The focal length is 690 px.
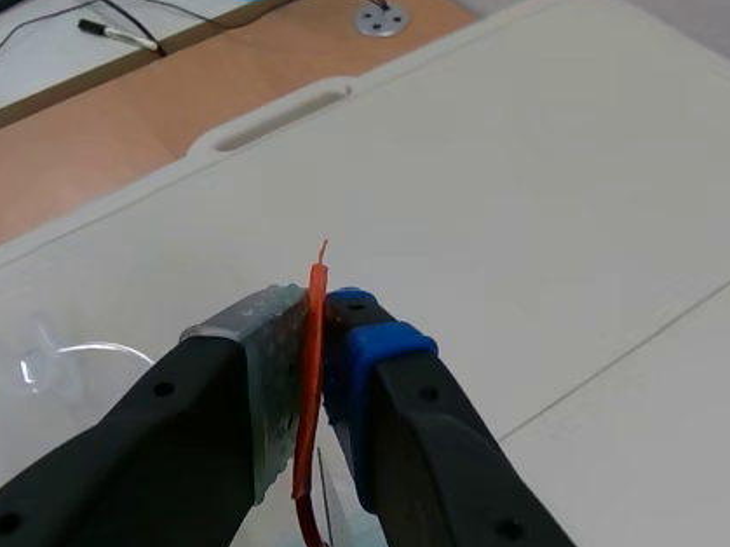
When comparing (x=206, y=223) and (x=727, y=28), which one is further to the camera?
(x=727, y=28)

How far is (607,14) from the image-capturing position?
50.1cm

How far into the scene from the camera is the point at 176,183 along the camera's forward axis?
43.2 centimetres

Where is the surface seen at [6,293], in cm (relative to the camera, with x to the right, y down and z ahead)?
(-20.4, 1.2, 39.0)

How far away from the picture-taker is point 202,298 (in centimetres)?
38.0

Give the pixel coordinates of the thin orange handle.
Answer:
(314, 391)

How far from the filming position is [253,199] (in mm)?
420

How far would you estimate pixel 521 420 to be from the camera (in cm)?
31.9

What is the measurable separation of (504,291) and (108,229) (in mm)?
236

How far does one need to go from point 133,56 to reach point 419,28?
371 millimetres

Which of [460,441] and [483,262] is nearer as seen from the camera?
[460,441]

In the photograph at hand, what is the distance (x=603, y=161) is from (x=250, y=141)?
0.234 meters

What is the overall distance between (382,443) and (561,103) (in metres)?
0.400

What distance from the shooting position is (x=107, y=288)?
388 mm

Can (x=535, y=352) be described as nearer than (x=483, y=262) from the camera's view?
Yes

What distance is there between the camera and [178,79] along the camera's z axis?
0.869 meters

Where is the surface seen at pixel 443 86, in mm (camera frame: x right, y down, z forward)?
(54, -128, 469)

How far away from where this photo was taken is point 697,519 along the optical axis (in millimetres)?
283
